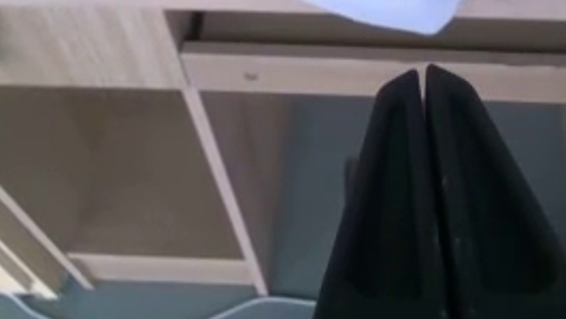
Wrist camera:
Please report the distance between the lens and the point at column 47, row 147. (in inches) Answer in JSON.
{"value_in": 39.5}
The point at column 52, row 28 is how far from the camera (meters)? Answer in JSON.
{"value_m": 0.586}
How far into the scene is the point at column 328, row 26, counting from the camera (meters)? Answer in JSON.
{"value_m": 0.601}
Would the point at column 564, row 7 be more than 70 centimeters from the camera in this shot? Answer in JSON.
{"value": false}
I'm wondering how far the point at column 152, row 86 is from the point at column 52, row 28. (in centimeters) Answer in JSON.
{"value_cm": 9.8}
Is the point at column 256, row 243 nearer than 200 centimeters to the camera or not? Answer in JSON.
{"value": true}
